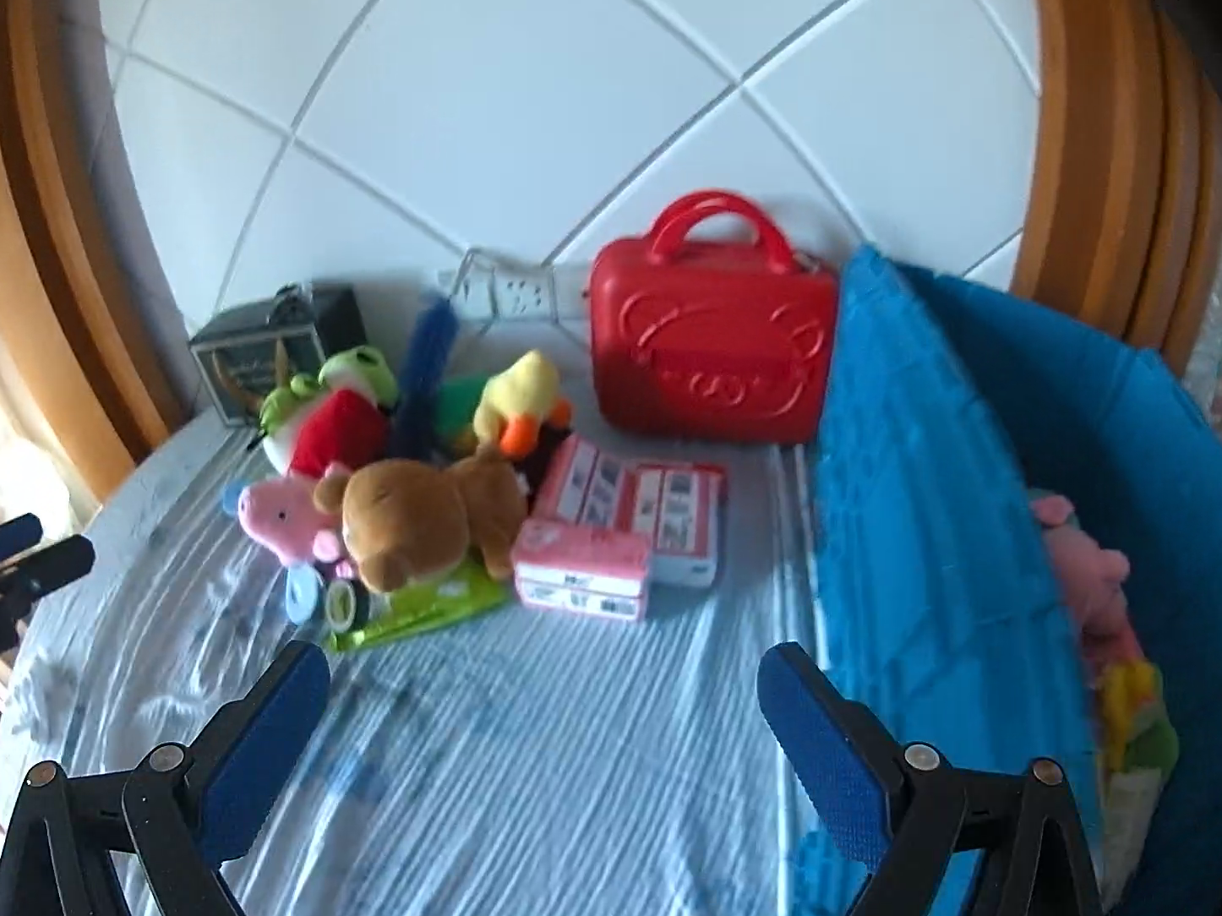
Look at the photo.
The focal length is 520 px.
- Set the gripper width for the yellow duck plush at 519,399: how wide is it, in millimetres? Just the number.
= 105
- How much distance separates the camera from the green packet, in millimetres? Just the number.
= 474
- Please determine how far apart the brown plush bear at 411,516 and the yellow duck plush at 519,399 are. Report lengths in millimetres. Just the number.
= 182
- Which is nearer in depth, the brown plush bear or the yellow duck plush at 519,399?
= brown plush bear
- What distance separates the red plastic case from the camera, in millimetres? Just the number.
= 524
